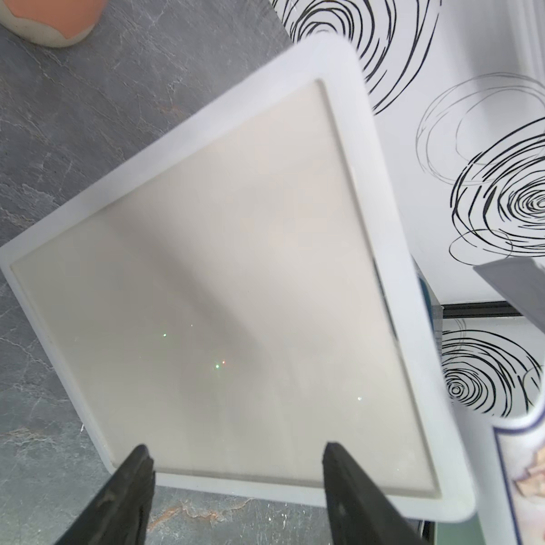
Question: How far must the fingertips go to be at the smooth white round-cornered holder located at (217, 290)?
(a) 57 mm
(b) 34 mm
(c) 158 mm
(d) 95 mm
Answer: a

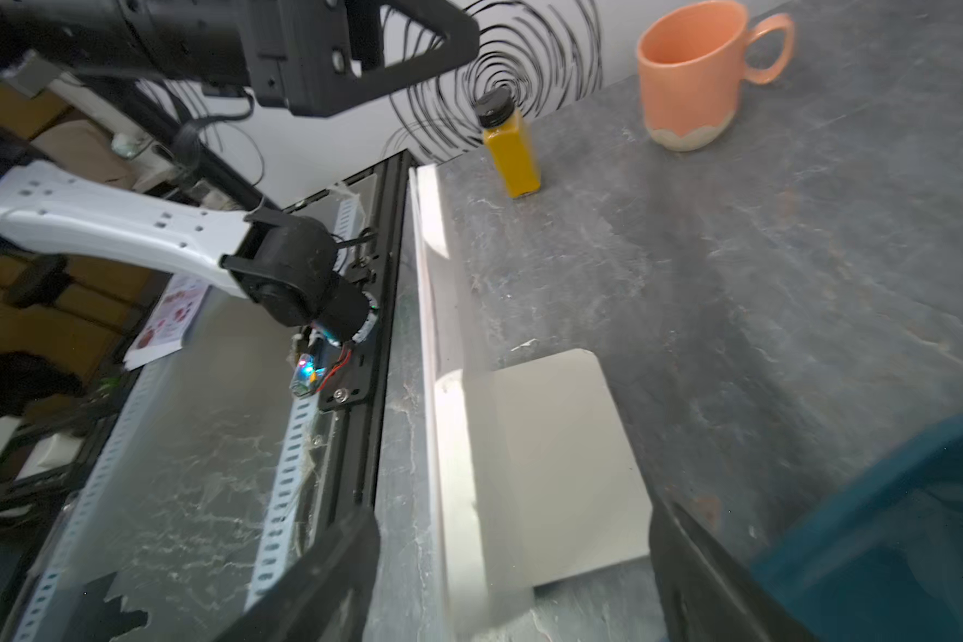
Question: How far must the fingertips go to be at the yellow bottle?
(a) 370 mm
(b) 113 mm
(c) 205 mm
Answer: a

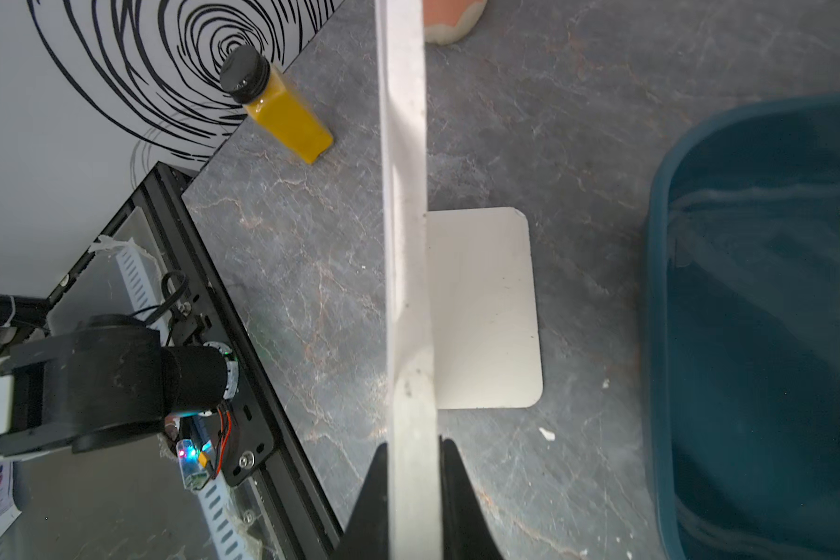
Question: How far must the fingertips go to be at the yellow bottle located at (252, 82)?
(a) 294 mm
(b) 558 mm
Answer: a

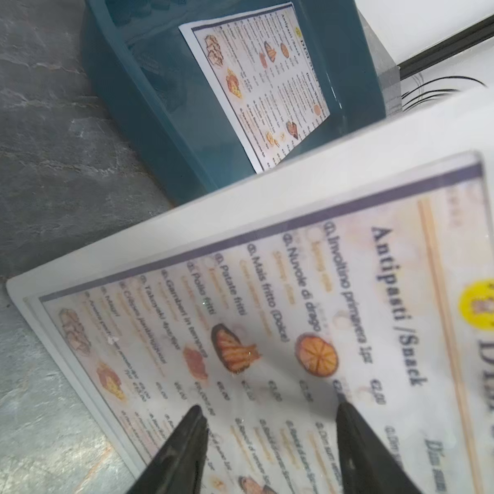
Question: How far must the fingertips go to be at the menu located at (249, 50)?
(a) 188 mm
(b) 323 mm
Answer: b

